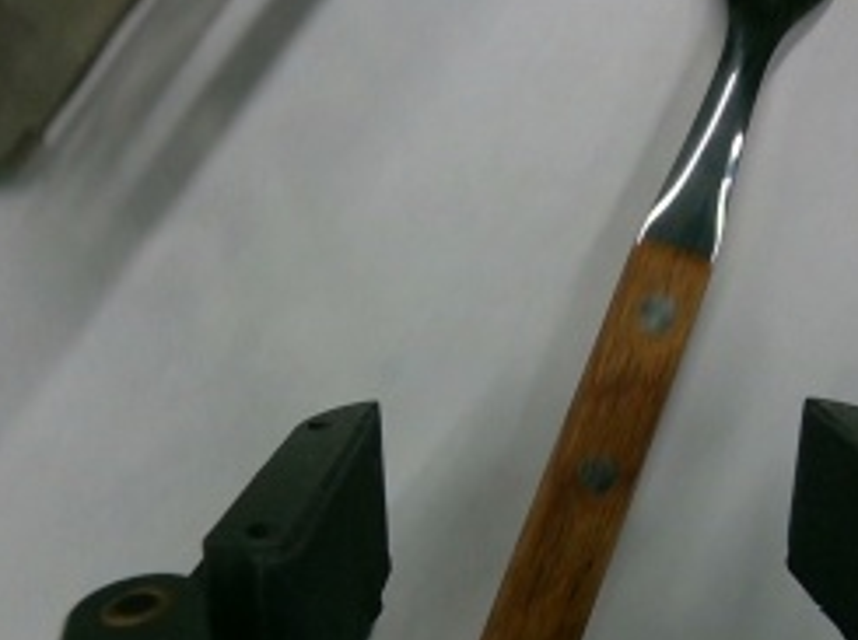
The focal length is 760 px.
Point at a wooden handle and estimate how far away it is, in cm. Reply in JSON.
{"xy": [569, 543], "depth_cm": 12.2}
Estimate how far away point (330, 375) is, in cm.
13.2
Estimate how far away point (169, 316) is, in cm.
13.2
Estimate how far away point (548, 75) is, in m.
0.13
